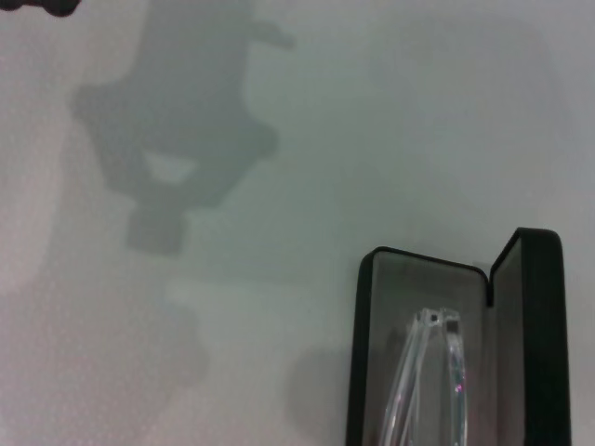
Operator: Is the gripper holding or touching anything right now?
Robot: Nothing that can be seen.
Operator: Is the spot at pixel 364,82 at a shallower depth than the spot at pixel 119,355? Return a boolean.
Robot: False
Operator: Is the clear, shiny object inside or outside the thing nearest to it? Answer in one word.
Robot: Inside
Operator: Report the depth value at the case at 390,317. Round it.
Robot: The distance from the camera to the case at 390,317 is 0.27 meters.
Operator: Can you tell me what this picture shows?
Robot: An open black case with a clear plastic-looking object inside sits on a pale surface, with a shadow cast across that surface.
